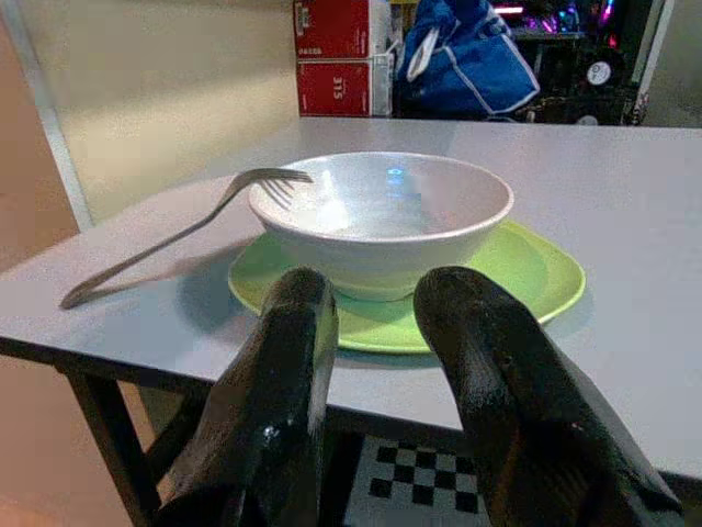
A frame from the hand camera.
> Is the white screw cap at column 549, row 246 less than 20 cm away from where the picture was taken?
I can't spot any white screw cap.
> Say the depth of the bowl at column 377, row 214.
33.1 cm.
